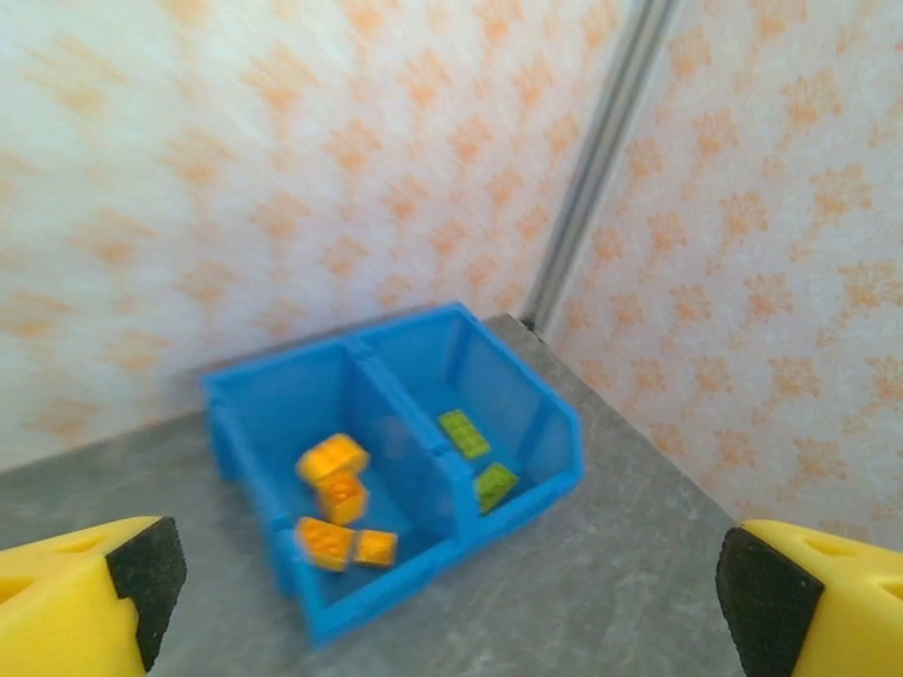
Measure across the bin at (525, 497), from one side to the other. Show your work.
Actual span: about 24.9 cm
Edge pixels: (336, 336), (460, 559)
Span in the image = sqrt((460 - 336)^2 + (559 - 336)^2) = 255 px
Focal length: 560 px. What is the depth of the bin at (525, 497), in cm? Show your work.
Depth = focal length * actual span / span in the image = 560 * 24.9 / 255 = 54.7 cm
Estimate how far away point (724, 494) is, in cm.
70.9
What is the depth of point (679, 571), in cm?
57.3
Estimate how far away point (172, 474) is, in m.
0.545
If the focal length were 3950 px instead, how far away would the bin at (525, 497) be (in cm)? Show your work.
Depth = focal length * actual span / span in the image = 3950 * 24.9 / 255 = 385.7 cm
